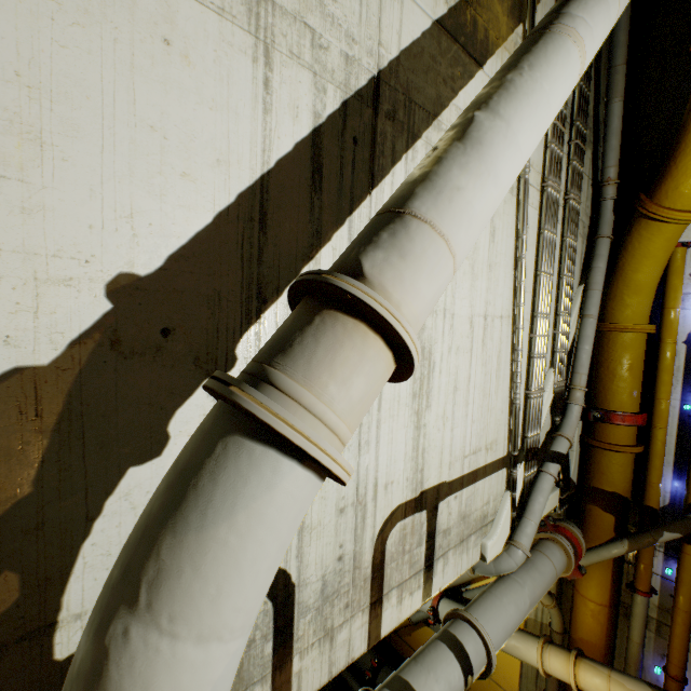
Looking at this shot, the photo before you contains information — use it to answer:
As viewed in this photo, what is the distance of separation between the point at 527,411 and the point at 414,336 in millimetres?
4670

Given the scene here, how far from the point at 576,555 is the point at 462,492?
2980 millimetres

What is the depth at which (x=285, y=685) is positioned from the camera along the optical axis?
2.72 metres

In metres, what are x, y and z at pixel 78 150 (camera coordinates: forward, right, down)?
(1.66, -1.28, -0.94)

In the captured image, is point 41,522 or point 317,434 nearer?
point 317,434

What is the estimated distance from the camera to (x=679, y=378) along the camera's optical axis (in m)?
6.15

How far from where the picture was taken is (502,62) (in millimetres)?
4086

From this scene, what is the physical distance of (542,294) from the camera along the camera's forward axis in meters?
5.01

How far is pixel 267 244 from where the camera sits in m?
2.33

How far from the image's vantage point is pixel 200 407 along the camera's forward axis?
6.98 feet

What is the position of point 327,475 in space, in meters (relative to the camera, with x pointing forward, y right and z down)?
(1.29, -0.07, 0.49)

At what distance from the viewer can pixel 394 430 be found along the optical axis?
3.34 m

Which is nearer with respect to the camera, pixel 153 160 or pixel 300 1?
pixel 153 160

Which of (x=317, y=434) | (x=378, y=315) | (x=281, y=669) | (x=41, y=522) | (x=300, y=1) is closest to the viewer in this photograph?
(x=317, y=434)

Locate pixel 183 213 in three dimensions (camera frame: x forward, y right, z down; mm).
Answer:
(1979, -931, -757)

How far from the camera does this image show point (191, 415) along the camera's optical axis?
82.6 inches

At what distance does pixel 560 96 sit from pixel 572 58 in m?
0.32

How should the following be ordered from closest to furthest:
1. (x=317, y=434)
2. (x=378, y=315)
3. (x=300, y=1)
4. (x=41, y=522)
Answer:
(x=317, y=434) → (x=378, y=315) → (x=41, y=522) → (x=300, y=1)

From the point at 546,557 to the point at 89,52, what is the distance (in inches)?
280

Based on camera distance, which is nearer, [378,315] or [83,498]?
[378,315]

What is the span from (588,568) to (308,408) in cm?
832

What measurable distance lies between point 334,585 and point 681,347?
712cm

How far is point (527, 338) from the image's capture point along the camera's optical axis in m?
5.14
